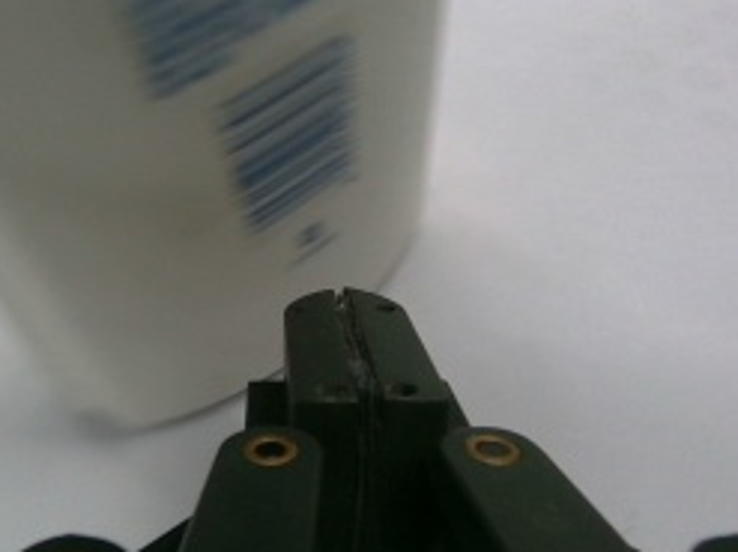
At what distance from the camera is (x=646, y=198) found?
176 mm

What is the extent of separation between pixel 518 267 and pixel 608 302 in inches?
0.85

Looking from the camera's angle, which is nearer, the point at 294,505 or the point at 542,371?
the point at 294,505

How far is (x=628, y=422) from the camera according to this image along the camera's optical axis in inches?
5.62

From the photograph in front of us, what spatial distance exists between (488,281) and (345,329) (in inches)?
2.92

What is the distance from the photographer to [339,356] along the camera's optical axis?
8.6 cm

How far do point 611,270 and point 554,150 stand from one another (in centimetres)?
3.9

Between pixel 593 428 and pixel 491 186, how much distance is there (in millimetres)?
68

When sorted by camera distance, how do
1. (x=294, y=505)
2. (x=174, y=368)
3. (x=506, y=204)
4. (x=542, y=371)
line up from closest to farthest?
(x=294, y=505)
(x=174, y=368)
(x=542, y=371)
(x=506, y=204)

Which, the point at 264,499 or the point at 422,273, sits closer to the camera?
the point at 264,499

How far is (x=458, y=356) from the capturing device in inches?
5.91

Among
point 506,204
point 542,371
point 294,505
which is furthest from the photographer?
point 506,204

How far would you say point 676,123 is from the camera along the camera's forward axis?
190 mm

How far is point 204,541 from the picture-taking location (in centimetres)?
5.5

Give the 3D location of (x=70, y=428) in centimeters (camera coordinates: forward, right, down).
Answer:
(13.8, -6.7, 3.4)

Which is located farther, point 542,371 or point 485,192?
point 485,192

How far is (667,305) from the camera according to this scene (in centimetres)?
15.9

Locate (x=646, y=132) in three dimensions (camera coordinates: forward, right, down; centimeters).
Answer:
(18.8, 7.4, -3.8)

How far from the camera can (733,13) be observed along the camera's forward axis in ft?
0.707

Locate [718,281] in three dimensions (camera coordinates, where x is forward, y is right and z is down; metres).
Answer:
(0.162, 0.080, 0.002)

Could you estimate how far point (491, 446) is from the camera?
7.4 cm

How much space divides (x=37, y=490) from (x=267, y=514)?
3.80 inches

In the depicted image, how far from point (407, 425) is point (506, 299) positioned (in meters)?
0.087
